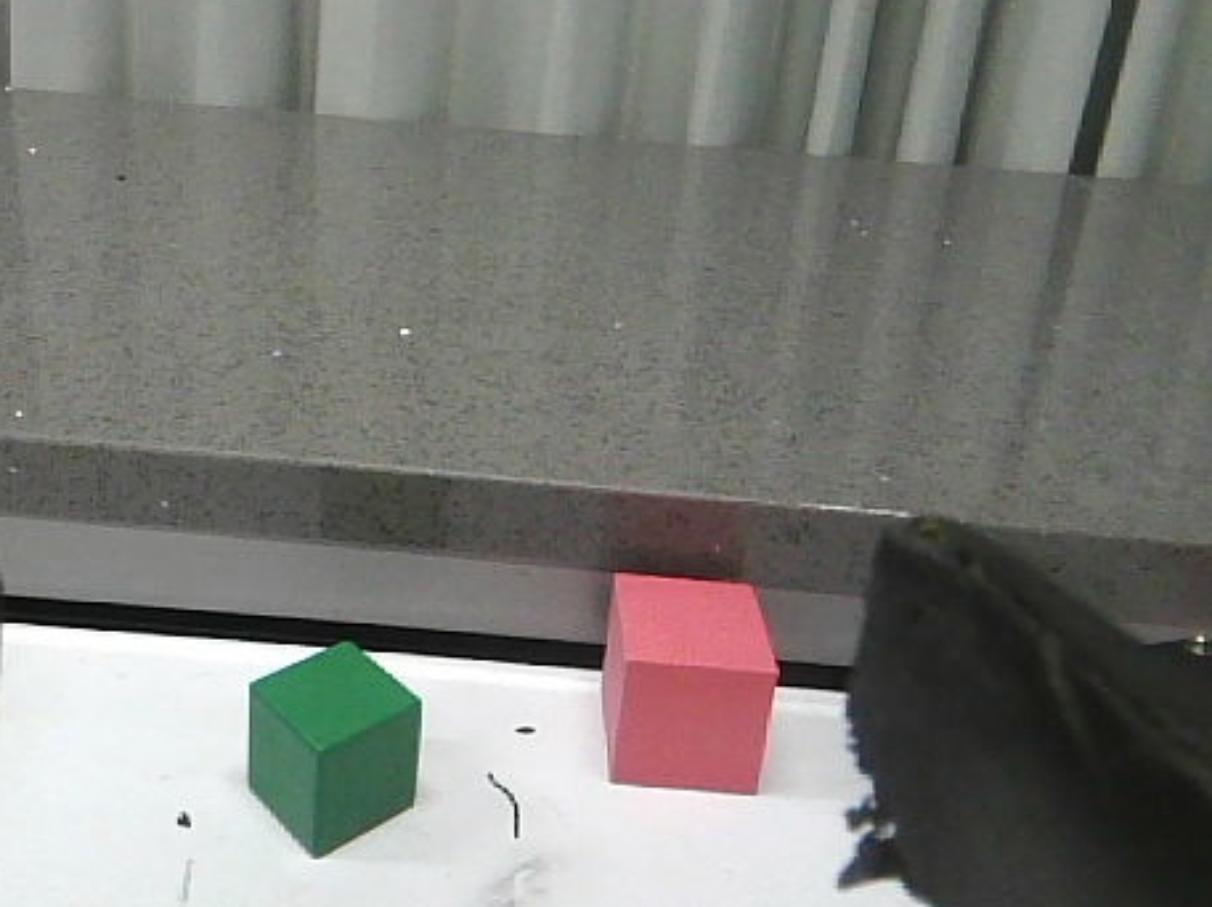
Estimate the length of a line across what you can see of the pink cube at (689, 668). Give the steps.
Actual span ≈ 8.1 cm
Opposite edges: (680, 785), (697, 582)
Span in the image = √((697 − 680)² + (785 − 582)²) = 204 px
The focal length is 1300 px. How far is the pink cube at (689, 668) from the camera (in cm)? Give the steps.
Distance from the camera = focal length × actual span ÷ span in the image = 1300 × 8.1 ÷ 204 = 51.6 cm
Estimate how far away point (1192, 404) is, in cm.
69.6
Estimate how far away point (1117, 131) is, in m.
1.158
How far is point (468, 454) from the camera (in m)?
0.583
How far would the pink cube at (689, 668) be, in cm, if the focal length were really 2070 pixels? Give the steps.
Distance from the camera = focal length × actual span ÷ span in the image = 2070 × 8.1 ÷ 204 = 82.2 cm
